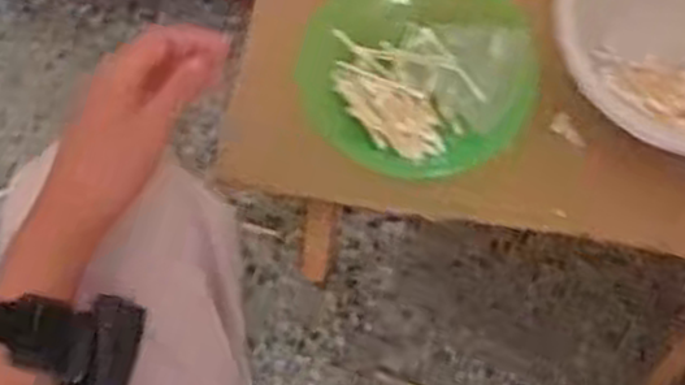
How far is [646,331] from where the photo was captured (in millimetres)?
1116

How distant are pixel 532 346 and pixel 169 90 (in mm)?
696

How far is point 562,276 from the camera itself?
45.44 inches

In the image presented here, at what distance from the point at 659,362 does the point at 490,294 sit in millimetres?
194

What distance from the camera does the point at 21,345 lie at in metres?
0.49

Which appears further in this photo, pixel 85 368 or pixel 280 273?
pixel 280 273

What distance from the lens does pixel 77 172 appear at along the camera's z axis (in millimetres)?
545

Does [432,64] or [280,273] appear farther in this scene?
[280,273]

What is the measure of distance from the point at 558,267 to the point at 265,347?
0.34 meters

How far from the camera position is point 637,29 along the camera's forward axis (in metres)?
0.79

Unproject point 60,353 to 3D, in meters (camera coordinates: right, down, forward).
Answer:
(-0.145, 0.083, 0.506)

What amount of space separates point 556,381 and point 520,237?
0.17 metres

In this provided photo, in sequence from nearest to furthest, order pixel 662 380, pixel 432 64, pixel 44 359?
1. pixel 44 359
2. pixel 432 64
3. pixel 662 380

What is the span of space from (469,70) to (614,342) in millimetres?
508

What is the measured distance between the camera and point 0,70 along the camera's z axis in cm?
130.6

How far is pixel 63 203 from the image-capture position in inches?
21.29

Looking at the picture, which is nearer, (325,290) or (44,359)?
(44,359)

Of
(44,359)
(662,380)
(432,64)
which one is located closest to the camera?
(44,359)

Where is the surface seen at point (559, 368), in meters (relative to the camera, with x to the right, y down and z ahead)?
(0.241, 0.197, 1.135)

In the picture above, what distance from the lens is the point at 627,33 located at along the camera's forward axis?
2.614ft

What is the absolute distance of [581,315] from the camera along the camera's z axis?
1142mm

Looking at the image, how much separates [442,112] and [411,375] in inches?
19.80

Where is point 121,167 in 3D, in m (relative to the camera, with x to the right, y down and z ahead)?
(-0.123, -0.014, 0.558)
